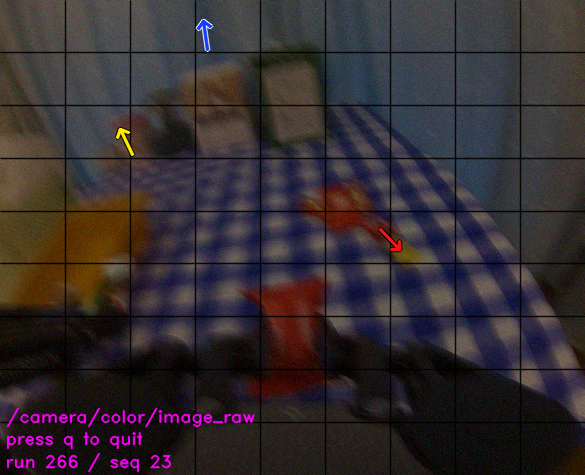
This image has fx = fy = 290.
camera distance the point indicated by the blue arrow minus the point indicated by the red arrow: 0.39 m
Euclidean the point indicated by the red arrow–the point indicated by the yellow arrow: 0.73 m
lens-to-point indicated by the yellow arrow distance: 0.64 m
